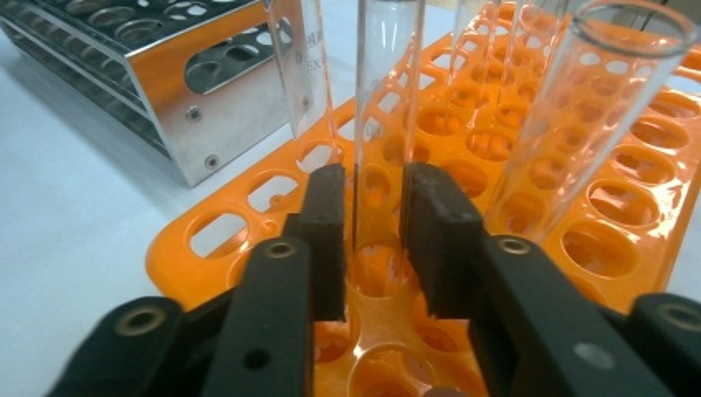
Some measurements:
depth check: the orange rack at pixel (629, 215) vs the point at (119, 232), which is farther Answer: point at (119, 232)
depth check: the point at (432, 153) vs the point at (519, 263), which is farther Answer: point at (432, 153)
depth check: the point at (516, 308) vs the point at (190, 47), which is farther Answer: point at (190, 47)
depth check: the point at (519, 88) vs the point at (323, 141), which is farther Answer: point at (519, 88)
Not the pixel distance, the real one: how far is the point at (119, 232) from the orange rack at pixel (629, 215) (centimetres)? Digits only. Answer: 20.8
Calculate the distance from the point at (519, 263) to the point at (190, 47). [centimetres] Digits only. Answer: 15.4
